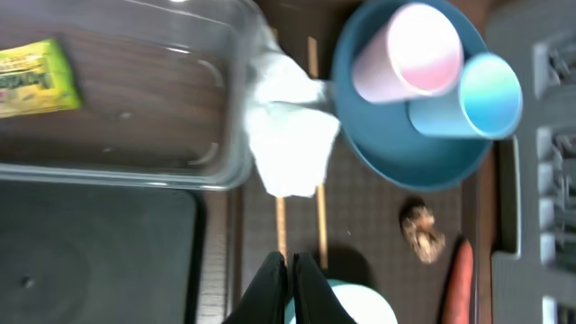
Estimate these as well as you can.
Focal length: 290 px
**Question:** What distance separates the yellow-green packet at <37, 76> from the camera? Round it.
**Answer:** That's 23 cm.

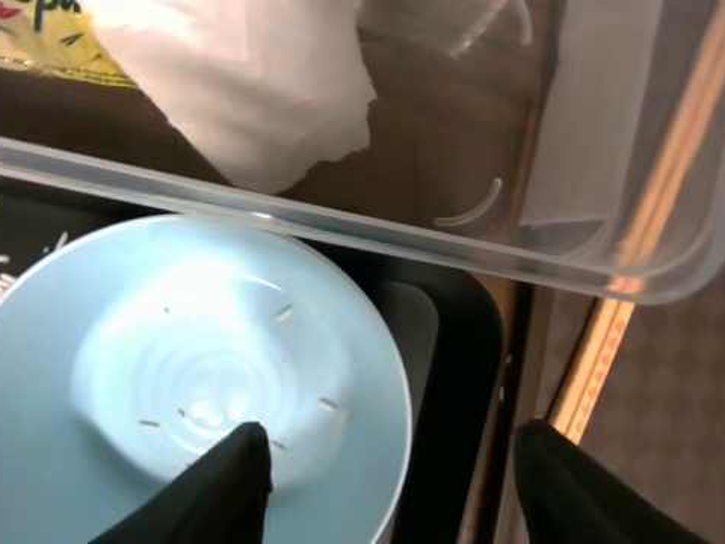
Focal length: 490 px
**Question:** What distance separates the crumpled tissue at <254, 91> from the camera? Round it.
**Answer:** That's 16 cm.

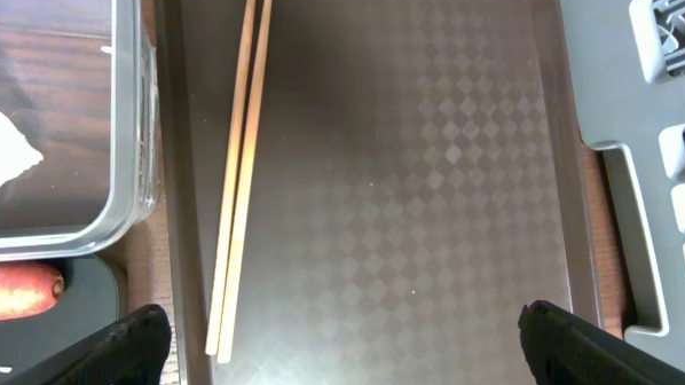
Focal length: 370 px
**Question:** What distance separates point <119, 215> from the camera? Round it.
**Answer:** That's 14 cm.

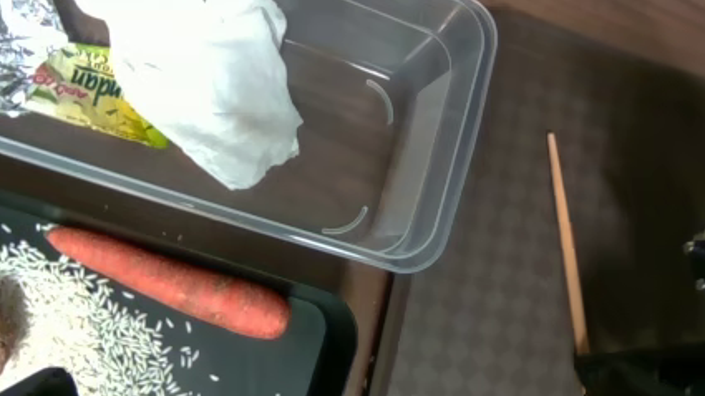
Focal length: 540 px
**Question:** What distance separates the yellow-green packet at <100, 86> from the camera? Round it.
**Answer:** That's 29 cm.

